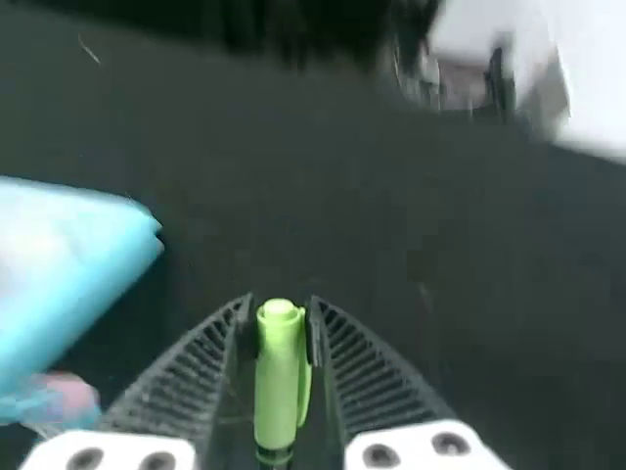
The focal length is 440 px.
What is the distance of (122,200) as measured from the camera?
0.299 meters

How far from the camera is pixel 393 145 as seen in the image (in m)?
0.354

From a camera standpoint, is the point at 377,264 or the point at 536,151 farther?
the point at 536,151

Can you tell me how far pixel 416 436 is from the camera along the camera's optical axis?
76 millimetres

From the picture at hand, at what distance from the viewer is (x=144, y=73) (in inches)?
14.11

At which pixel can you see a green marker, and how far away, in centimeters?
[281, 372], 12.7 centimeters

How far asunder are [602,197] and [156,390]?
37.8 cm

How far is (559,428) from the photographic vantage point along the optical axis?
0.853 ft

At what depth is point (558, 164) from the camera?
364 mm

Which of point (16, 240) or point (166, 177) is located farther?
point (166, 177)

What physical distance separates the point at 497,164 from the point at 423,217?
0.088 m

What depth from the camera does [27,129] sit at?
319 mm

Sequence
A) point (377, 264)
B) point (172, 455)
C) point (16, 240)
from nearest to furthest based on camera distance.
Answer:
point (172, 455)
point (16, 240)
point (377, 264)

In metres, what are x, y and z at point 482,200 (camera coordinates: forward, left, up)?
(0.337, -0.133, 0.024)

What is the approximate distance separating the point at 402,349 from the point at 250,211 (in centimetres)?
13.5

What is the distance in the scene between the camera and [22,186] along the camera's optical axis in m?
0.277

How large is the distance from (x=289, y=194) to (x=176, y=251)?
0.287 feet

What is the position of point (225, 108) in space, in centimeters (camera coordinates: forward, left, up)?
(35.1, 6.4, 9.8)
